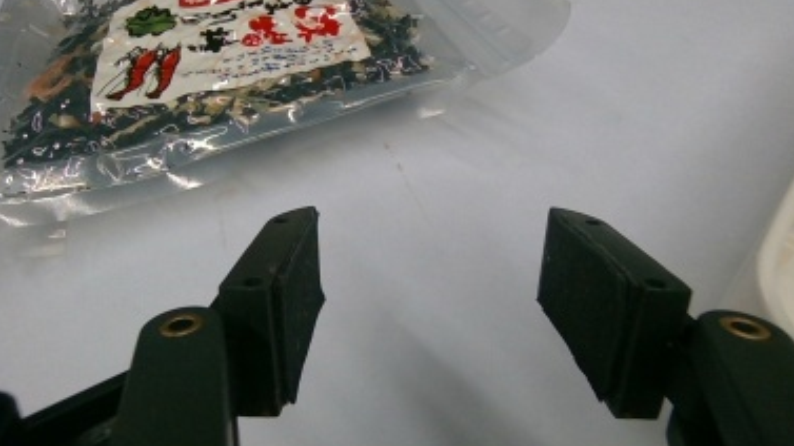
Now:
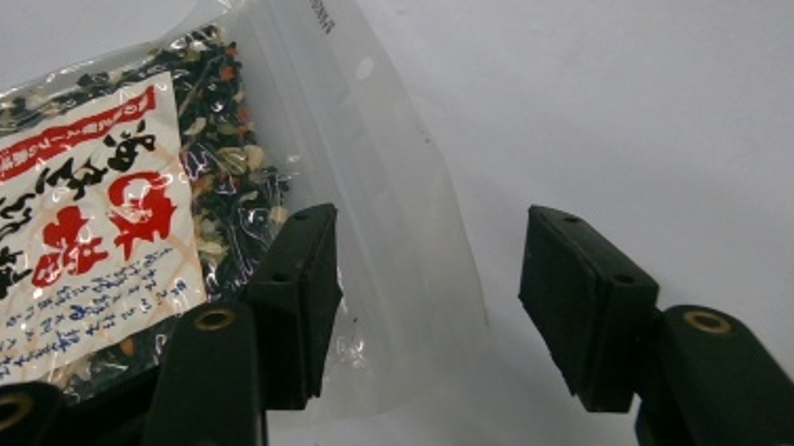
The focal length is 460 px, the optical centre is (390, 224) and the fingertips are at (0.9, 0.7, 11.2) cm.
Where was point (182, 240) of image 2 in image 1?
[351, 33]
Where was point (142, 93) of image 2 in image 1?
out of view
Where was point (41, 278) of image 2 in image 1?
[248, 42]
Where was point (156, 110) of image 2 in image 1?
out of view
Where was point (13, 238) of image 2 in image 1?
[226, 24]
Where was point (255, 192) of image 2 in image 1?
[398, 21]
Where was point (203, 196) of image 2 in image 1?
[361, 20]
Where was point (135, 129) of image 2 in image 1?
out of view
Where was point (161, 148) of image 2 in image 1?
out of view
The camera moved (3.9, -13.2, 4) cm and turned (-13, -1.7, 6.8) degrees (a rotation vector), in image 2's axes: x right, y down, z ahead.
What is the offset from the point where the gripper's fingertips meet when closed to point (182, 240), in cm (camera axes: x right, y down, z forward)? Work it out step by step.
Same point in image 1: (351, 33)
Lens distortion: small
Without the rotation = (351, 33) rotated by (13, 1.7, -6.8) degrees = (329, -97)
Shift in y = -97 - 240 = -337 px
Pixels from centre = -97 - 224 = -321 px
Depth = (focal length × move down - pixels from centre × move ahead) / shift = (460 × (-13.2) - (-321) × 4) / (-337) = (-6072 - (-1284)) / (-337) = -4788 / (-337) = 14.2 cm
Right of the camera = (x - centre x) × depth / focal length = (182 - 390) × 14.2 / 460 = -6.4 cm
Down from the camera = (y - centre y) × depth / focal length = (240 - 224) × 14.2 / 460 = 0.5 cm
Offset = (right, down, depth) - fingertips = (-6.4, 0.5, 14.2) - (0.9, 0.7, 11.2) = (-7.3, -0.2, 3.0) cm
Between the fingers? no
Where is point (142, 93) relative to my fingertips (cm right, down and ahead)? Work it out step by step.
Same point in image 1: out of view, so can't triangulate
Estimated depth ≈ 16.7 cm
Right of the camera = (x - centre x) × depth / focal length = (142 - 390) × 16.7 / 460 = -9.0 cm
Down from the camera = (y - centre y) × depth / focal length = (93 - 224) × 16.7 / 460 = -4.8 cm
Offset = (right, down, depth) - fingertips = (-9.0, -4.8, 16.7) - (0.9, 0.7, 11.2) = (-9.9, -5.5, 5.5) cm
Between the fingers? no
